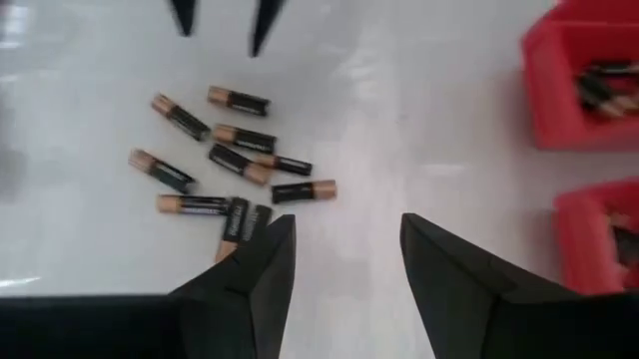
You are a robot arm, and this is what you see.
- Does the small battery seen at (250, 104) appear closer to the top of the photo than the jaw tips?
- yes
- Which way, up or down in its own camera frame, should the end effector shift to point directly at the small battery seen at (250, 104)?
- up
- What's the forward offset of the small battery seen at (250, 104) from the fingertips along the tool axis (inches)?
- around 6.4 inches
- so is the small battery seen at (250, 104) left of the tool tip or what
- yes
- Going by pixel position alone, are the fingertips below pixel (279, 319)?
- no
